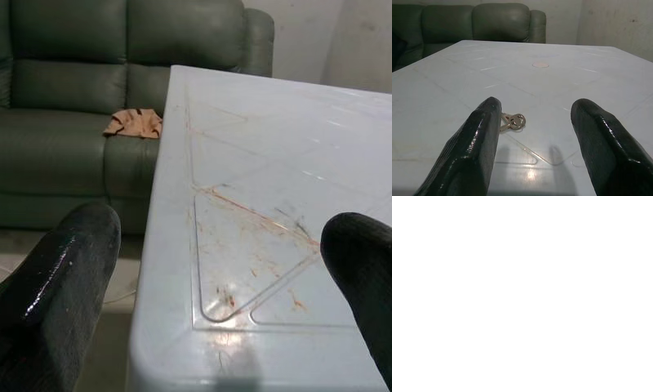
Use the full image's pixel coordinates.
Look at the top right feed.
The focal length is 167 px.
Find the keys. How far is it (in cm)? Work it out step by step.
Location: (513, 121)
Edges: (504, 122), (525, 124)
Span in pixels = √((525 − 504)² + (124 − 122)²) = 21 px
Real span ≈ 3.2 cm
Distance = focal length × real span / span in pixels = 167 × 3.2 / 21 = 25.4 cm
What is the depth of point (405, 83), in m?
0.374
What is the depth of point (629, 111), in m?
0.285
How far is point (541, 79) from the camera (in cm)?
40.9
